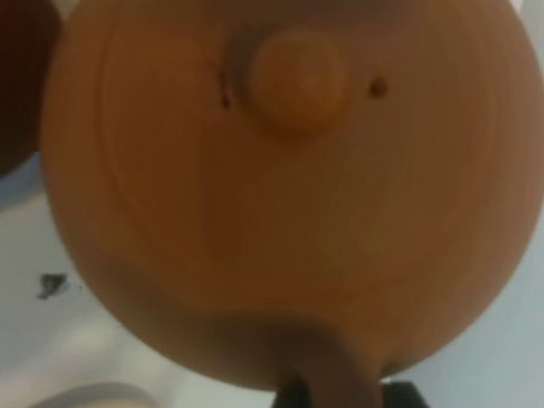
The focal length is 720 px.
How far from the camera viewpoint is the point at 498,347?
0.469m

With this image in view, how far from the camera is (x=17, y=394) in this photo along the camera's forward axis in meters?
0.228

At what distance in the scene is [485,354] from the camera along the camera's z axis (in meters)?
0.472

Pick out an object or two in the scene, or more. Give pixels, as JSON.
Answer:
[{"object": "round teapot", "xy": [294, 155]}]

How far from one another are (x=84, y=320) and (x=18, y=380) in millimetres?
27

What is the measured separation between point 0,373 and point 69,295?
0.030 metres

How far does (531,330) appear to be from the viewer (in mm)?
462

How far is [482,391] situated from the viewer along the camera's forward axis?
47.2cm

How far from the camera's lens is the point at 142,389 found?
27.5cm

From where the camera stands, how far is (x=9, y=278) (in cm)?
21.3

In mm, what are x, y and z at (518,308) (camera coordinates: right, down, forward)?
(161, 68, 465)

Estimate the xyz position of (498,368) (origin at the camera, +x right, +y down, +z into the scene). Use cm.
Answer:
(14.9, 10.8, 46.8)

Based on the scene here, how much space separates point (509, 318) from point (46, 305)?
33.2cm

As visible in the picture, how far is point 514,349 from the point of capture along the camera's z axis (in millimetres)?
465
